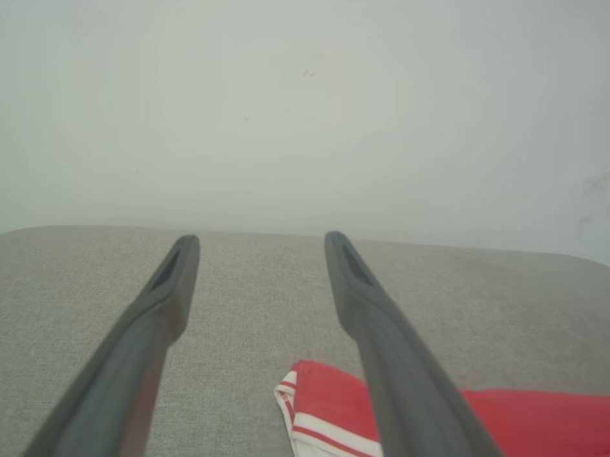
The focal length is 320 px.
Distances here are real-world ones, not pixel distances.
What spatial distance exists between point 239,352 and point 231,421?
0.211ft

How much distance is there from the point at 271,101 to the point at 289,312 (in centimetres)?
41.2

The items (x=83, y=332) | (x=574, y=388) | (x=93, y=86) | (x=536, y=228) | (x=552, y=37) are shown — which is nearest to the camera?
(x=83, y=332)

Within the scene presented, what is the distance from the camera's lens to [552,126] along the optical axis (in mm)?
697

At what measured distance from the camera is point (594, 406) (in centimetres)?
29.5

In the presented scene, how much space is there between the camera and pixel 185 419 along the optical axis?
231 mm

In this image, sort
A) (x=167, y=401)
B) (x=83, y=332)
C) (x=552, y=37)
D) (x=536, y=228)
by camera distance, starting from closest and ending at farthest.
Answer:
(x=167, y=401) < (x=83, y=332) < (x=552, y=37) < (x=536, y=228)

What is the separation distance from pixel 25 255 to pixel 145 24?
0.414 meters

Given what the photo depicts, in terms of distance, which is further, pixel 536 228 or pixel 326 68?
pixel 536 228

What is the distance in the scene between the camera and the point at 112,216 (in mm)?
651

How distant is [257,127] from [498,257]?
0.486m

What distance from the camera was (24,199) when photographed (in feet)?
2.005

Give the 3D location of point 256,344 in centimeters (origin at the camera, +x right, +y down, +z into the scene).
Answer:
(-4.6, 11.0, 30.4)

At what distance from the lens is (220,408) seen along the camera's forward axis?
24.3 centimetres

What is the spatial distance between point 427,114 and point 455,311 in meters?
0.415

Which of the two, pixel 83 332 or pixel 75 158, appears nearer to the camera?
pixel 83 332

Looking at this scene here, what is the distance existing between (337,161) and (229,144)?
0.724 feet

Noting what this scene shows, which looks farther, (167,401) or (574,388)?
(574,388)

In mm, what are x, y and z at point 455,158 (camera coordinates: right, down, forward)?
(318, -150, 696)

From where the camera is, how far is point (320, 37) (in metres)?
0.557

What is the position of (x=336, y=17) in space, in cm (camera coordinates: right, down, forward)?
(5.5, -37.1, 54.6)

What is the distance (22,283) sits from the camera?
13.06 inches

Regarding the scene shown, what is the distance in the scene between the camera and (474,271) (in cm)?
50.0
